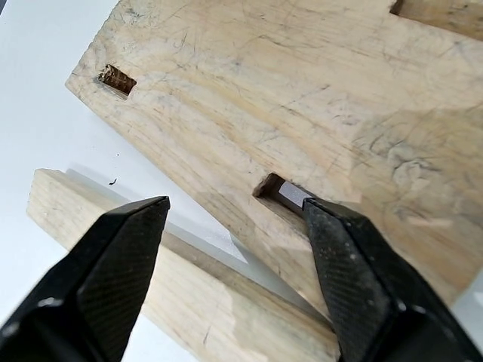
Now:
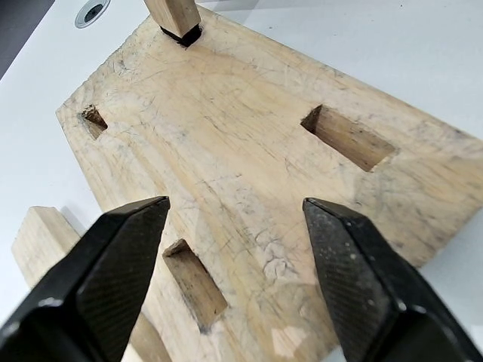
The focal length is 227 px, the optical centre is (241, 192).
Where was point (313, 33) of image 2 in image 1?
out of view
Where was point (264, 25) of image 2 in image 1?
out of view
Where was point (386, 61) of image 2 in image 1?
out of view
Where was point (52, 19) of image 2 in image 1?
out of view
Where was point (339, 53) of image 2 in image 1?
out of view
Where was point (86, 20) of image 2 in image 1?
out of view
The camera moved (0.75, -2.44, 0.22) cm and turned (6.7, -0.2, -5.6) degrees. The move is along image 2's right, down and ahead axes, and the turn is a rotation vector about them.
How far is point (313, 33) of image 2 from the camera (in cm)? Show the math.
Match in image 1: out of view, so can't triangulate
Estimated depth: about 15.4 cm
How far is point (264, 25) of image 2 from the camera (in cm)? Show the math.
Match in image 1: out of view, so can't triangulate
Estimated depth: about 17.2 cm
